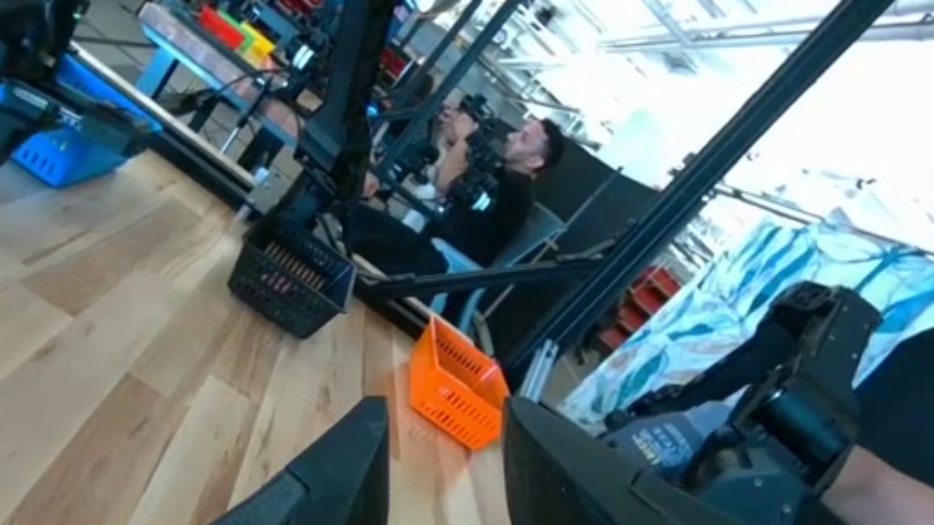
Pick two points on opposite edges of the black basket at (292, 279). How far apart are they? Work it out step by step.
Actual span ~ 10.4 cm
Opposite edges: (244, 245), (343, 311)
Span in pixels = sqrt((343 - 244)**2 + (311 - 245)**2) = 119 px
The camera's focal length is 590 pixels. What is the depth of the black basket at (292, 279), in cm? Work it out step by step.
Depth = focal length * actual span / span in pixels = 590 * 10.4 / 119 = 51.6 cm
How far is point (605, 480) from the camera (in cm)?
7.1
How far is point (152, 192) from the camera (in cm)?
59.4
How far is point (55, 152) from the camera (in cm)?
45.2
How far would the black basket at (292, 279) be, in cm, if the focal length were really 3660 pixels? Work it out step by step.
Depth = focal length * actual span / span in pixels = 3660 * 10.4 / 119 = 319.9 cm
